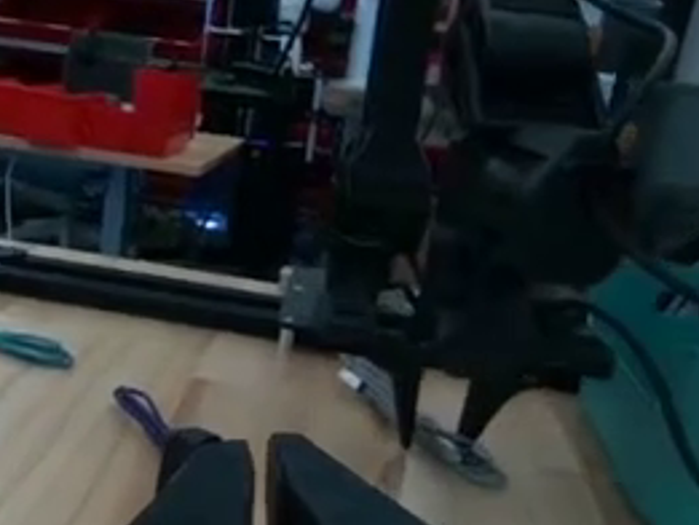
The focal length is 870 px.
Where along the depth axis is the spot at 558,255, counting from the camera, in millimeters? 471 millimeters
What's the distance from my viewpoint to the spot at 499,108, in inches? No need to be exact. 20 inches
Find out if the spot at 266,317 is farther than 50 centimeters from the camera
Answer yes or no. yes
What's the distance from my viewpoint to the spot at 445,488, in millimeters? 552 millimeters
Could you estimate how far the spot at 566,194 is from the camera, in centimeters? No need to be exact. 46 centimeters
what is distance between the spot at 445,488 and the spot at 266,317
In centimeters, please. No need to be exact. 28 centimeters
